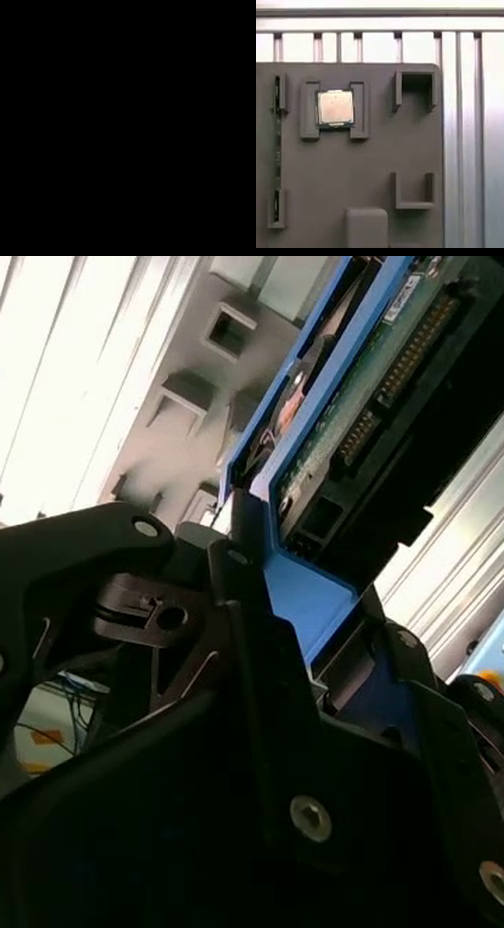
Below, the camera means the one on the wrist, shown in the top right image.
1. How far is the spot at pixel (435, 57) from where the picture was taken?
490 millimetres.
2. Please estimate how far the spot at pixel (463, 51) lies from the spot at pixel (470, 244).
192 millimetres.
3. Distance of the spot at pixel (323, 204) from the lens?
458 millimetres.
4. Please give distance of the spot at pixel (391, 53) from the spot at pixel (429, 195).
145 millimetres.
5. how far away is the spot at pixel (463, 51) from the camera in this shot
492 millimetres.
6. Not the pixel distance, the real one: how far is the spot at pixel (323, 204) from the spot at pixel (447, 176)?
125 millimetres.
